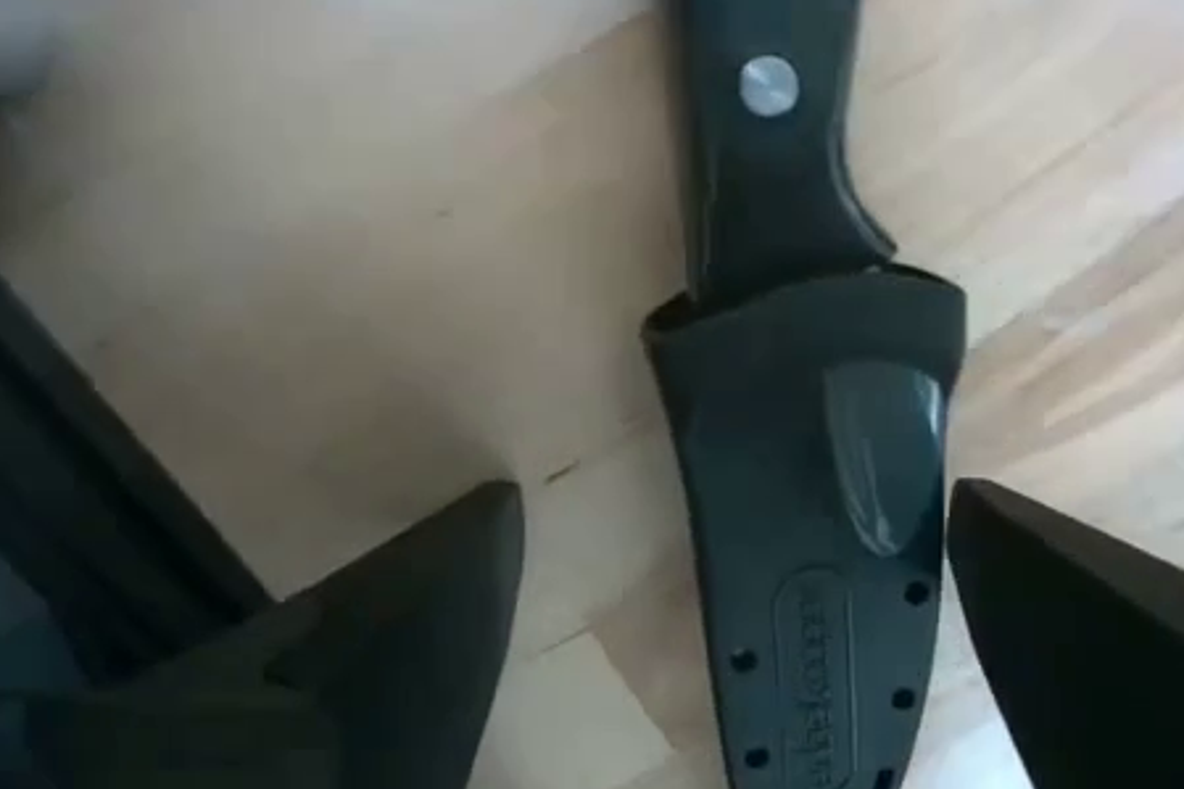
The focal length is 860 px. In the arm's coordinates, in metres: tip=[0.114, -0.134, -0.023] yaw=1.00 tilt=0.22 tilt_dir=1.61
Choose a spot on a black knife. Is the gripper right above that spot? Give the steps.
Black knife: pixel (784, 360)
Going straight down, the gripper lands at: (749, 516)
Error right in the image ≈ -0.001 m
Error up in the image ≈ 0.023 m
Image right, in the arm's axes = (cos(yaw), sin(yaw)) = (cos(1.00), sin(1.00)) = (0.540, 0.841)
Image up, in the arm's axes = (-sin(yaw), cos(yaw)) = (-0.841, 0.540)
Move = error right × image right + error up × image up = -0.001 × (0.540, 0.841) + 0.023 × (-0.841, 0.540) = (-0.020, 0.012) m
Target = tip + move = (0.114, -0.134) + (-0.020, 0.012) = (0.094, -0.122) m
Length of the move = √((-0.020)² + 0.012²) = 0.023 m
Lined up (within 0.02 m)? 0.023 ≥ 0.02, so no
